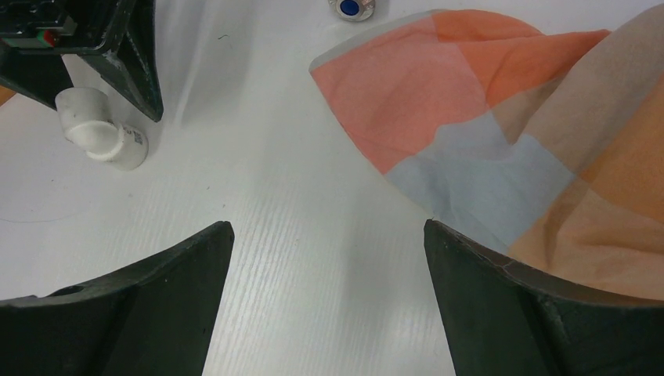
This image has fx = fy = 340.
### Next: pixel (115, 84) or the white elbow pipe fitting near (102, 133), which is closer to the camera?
pixel (115, 84)

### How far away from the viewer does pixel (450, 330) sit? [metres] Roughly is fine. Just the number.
0.12

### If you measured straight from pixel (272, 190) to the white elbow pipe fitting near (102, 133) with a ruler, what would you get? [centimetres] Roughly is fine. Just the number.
13

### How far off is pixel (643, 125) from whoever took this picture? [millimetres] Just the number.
164

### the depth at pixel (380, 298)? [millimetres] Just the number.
242

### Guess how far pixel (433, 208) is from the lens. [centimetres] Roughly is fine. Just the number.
24

